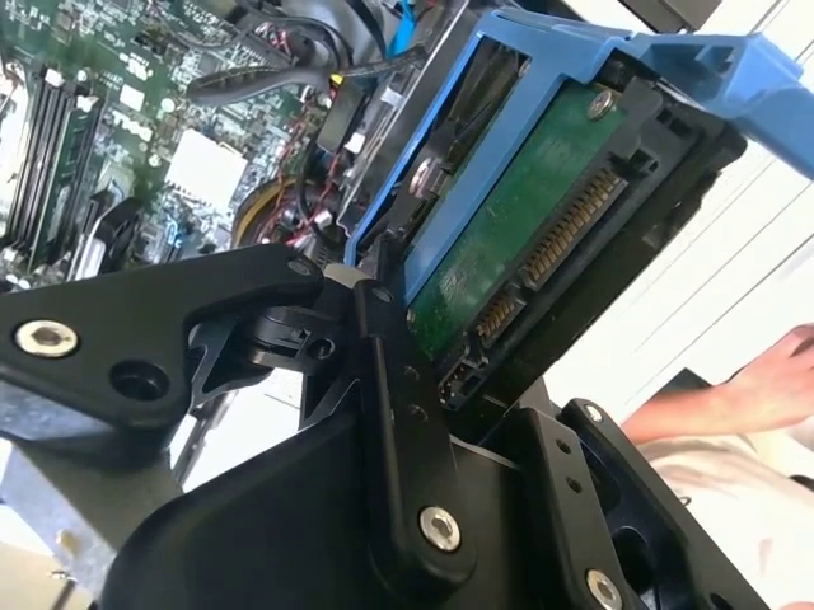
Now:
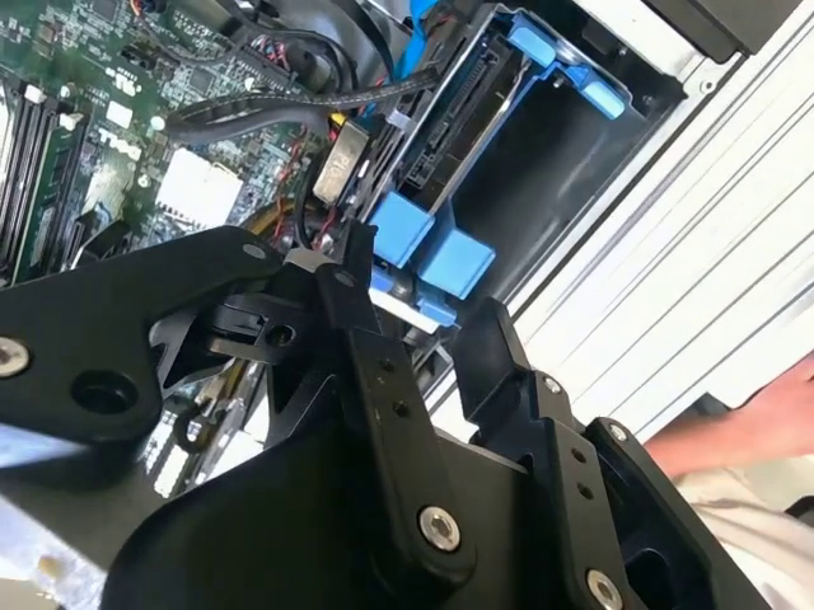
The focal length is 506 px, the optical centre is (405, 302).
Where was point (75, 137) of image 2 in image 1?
[91, 119]
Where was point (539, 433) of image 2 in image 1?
on the gripper
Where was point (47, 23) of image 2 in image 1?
[66, 11]
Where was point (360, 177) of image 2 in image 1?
[356, 150]
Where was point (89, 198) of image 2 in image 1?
[103, 178]
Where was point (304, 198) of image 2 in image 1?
[304, 174]
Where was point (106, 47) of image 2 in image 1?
[120, 34]
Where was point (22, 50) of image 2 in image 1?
[41, 36]
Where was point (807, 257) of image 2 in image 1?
[777, 233]
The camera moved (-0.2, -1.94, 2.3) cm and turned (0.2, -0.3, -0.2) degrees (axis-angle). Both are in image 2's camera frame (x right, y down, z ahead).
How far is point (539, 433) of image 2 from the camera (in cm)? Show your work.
Same point in image 1: it moves with the camera, so can't triangulate
Depth by eye: about 10.1 cm
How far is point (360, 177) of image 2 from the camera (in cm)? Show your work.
Same point in image 1: (356, 150)
Lens distortion: small
Without the rotation = (356, 150) rotated by (-0.2, 0.3, 0.2) degrees = (359, 152)
Parallax in y = 152 - 177 = -25 px
Pixels from centre = 152 - 302 = -150 px
Depth = (focal length * move down - pixels from centre * move ahead) / parallax = (506 * (-1.94) - (-150) * 2.3) / (-25) = (-981.64 - (-345)) / (-25) = -636.64 / (-25) = 25.5 cm
